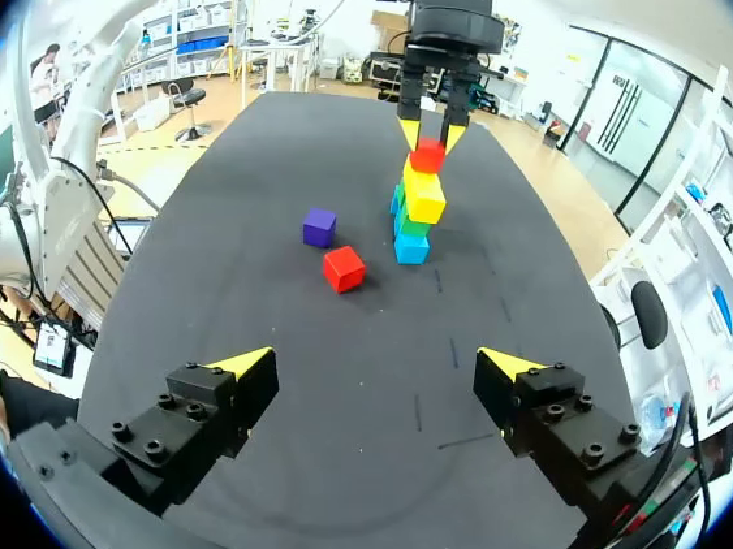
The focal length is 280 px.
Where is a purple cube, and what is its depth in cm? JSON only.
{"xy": [318, 227], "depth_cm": 28.8}
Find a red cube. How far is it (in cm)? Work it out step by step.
Position in the image: (344, 268)
Endpoints: (334, 250), (353, 288)
Apparent size = sqrt((353 - 334)^2 + (288 - 250)^2) = 42 px
Real size: about 4.3 cm
Depth = focal length * real size / apparent size = 280 * 4.3 / 42 = 28.7 cm
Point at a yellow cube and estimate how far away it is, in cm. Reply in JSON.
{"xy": [422, 187], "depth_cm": 27.3}
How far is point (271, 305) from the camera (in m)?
0.250
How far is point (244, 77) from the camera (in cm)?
175.5
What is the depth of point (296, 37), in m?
1.609
